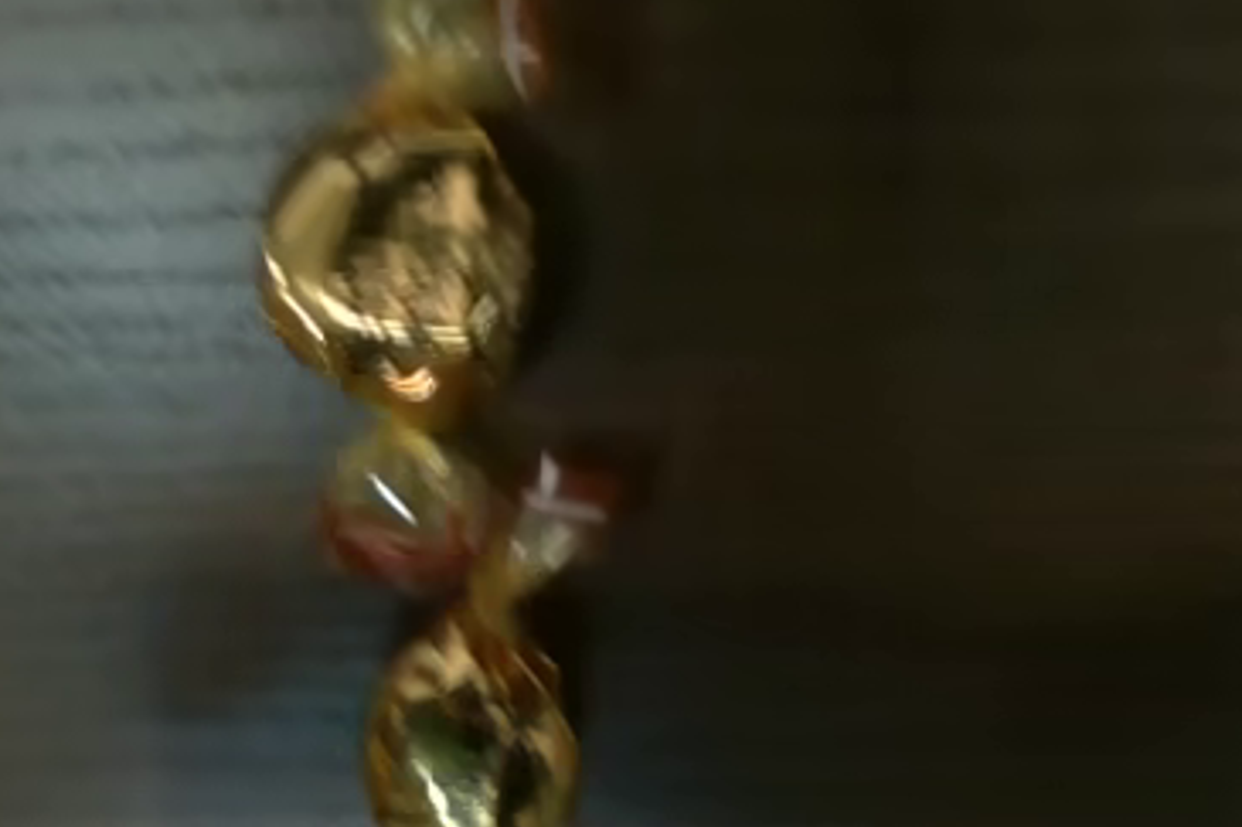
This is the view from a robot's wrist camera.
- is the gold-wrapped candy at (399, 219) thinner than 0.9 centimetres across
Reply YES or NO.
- NO
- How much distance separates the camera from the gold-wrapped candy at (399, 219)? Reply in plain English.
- Relative to the camera, the gold-wrapped candy at (399, 219) sits at a depth of 88 millimetres.
